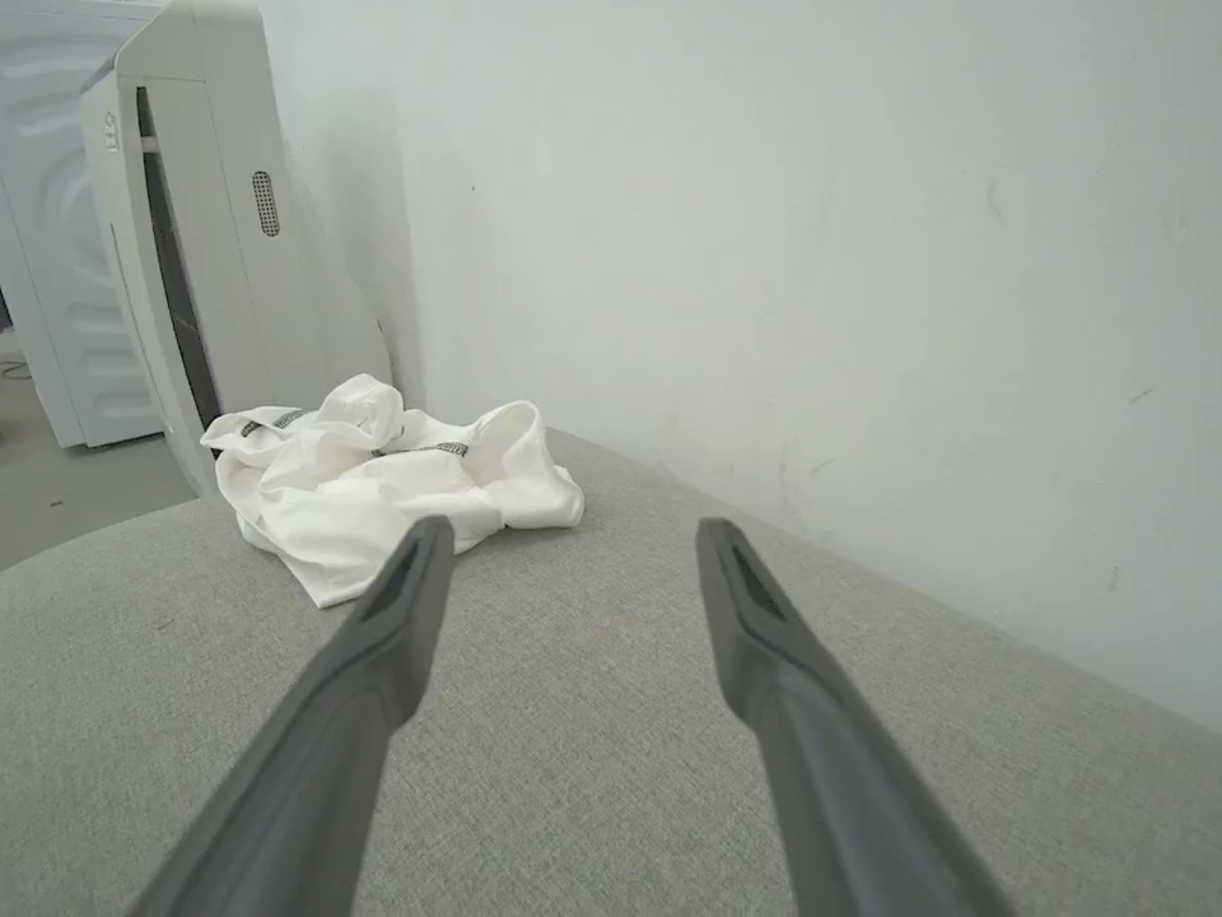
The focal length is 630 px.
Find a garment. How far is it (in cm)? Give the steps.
Pixel: (379, 485)
Edge pixels: (238, 523), (543, 423)
Size in pixels = sqrt((543 - 238)^2 + (523 - 423)^2) = 321 px
Physical size ≈ 19.8 cm
Depth = focal length * physical size / size in pixels = 630 * 19.8 / 321 = 38.9 cm
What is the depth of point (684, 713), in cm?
27.5
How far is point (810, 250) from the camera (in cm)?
52.6
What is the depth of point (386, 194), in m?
1.050
